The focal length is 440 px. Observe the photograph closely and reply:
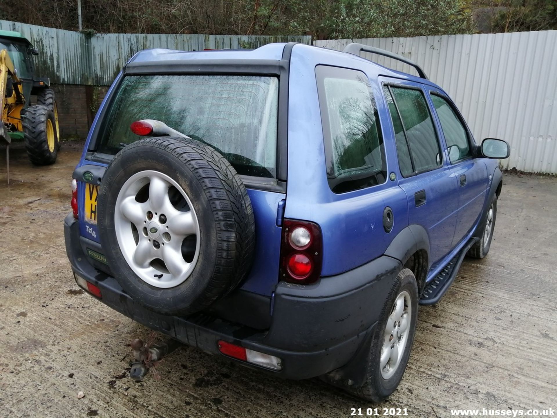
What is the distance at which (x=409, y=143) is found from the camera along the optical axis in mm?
2723

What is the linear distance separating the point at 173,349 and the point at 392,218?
1.48 m

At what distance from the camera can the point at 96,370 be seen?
106 inches

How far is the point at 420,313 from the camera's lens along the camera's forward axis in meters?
3.53

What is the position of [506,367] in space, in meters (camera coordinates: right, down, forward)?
(1.48, 1.03, 2.85)

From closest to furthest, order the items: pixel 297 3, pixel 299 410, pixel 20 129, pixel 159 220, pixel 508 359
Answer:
pixel 159 220 < pixel 299 410 < pixel 508 359 < pixel 20 129 < pixel 297 3

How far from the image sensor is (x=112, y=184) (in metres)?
2.06

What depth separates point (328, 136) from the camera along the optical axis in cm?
204

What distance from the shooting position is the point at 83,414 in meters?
2.31

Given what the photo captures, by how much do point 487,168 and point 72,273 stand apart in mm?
4011

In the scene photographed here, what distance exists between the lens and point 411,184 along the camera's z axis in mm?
2568

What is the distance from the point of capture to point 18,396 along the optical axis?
96.0 inches

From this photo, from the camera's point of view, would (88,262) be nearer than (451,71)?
Yes

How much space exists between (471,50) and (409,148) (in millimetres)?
7953

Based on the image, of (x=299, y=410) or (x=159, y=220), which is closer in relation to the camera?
(x=159, y=220)

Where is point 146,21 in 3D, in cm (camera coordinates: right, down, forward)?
(-424, -603, 1418)

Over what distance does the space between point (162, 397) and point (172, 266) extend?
987 millimetres

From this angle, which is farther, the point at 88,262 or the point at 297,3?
the point at 297,3

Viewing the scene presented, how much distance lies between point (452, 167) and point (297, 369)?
216 centimetres

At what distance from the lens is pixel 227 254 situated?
1792 millimetres

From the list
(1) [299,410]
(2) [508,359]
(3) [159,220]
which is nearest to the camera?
(3) [159,220]

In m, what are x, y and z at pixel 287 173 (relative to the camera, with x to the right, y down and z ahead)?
(0.04, -0.16, 1.94)

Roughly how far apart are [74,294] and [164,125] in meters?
2.18
